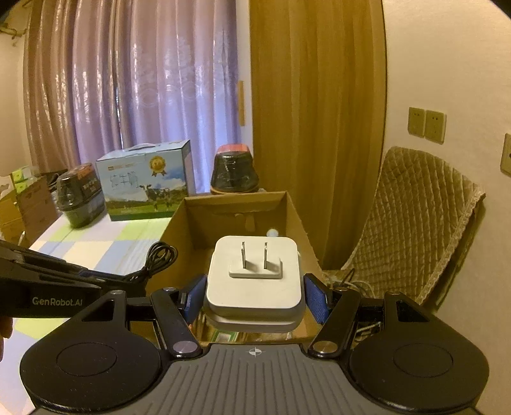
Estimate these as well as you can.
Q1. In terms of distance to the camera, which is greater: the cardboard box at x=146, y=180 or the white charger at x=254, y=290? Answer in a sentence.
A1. My answer is the cardboard box.

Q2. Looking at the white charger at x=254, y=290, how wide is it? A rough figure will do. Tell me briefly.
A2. Maybe 5 centimeters.

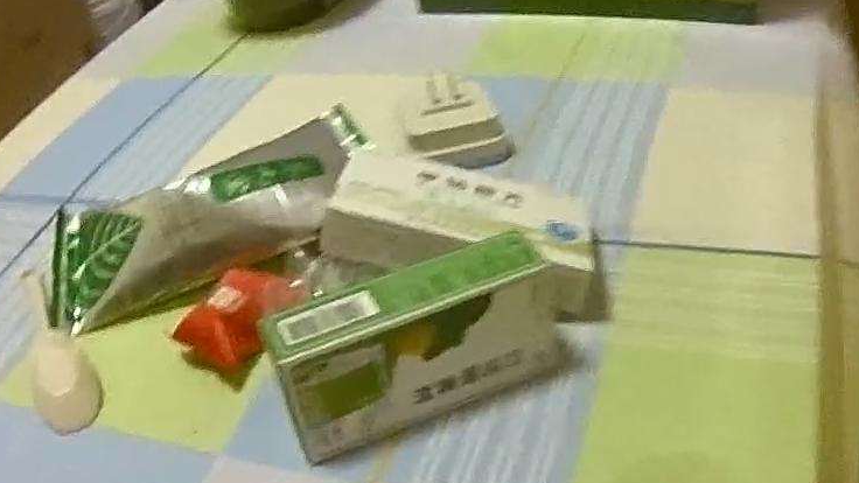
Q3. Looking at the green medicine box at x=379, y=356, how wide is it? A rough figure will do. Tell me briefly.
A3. Maybe 6 centimeters.

